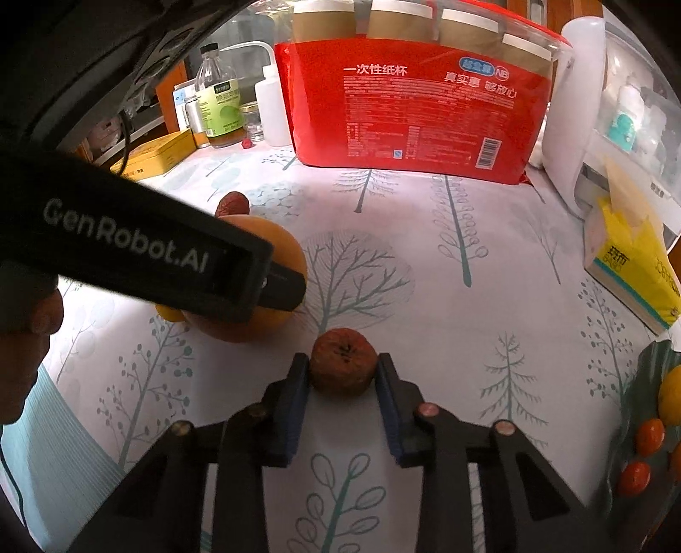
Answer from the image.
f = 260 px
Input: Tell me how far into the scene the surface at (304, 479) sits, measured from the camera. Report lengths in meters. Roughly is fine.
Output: About 0.10 meters.
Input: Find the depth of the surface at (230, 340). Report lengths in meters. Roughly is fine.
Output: About 0.12 meters.
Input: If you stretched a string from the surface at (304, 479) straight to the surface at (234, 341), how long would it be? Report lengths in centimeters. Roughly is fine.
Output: About 8 centimeters.
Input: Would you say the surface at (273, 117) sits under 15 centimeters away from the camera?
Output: No.
